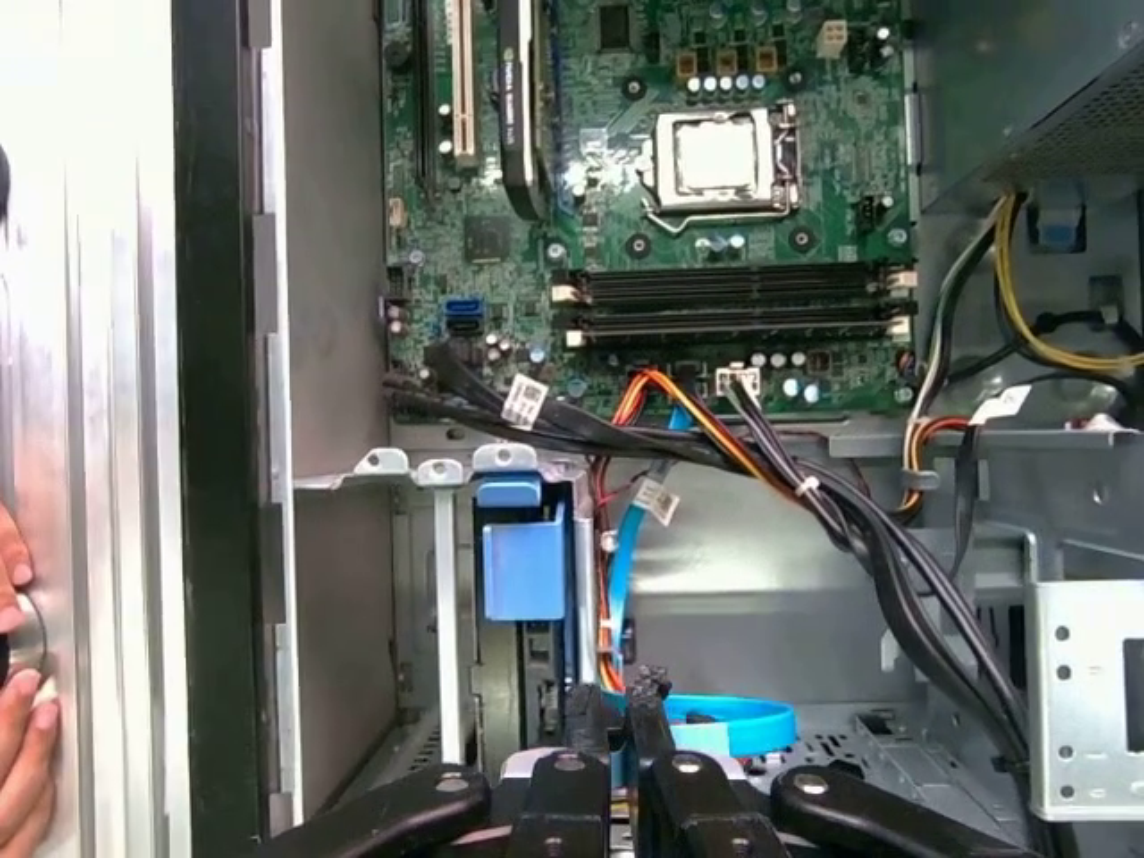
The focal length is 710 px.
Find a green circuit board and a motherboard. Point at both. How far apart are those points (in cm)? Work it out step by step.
Green circuit board: pixel (626, 61), depth ≈ 33.1 cm
Motherboard: pixel (633, 186), depth ≈ 33.0 cm
Offset in the image plane ≈ 6.0 cm
Depth offset = 33.1 - 33.0 = 0.1 cm
Distance = sqrt(offset in the image plane^2 + depth offset^2) = sqrt(6.0^2 + 0.1^2) = 6.0 cm
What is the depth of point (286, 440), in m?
0.18
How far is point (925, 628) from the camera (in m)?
0.22
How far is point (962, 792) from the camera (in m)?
0.27
